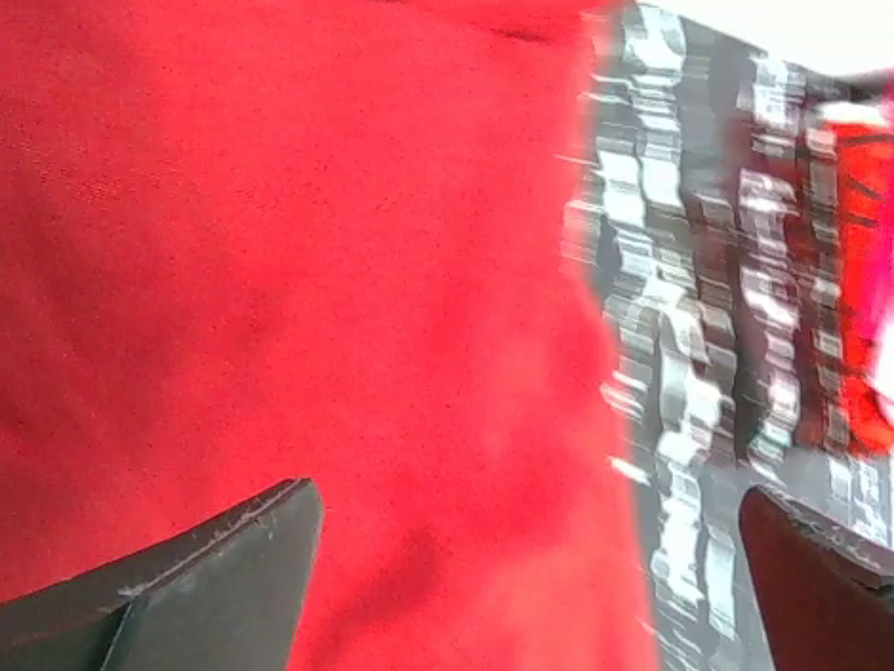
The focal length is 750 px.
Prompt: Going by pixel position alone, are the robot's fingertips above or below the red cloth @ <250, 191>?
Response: below

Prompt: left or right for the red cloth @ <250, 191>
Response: left

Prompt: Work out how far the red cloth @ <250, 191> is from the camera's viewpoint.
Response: about 178 millimetres

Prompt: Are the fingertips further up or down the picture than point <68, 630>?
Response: up

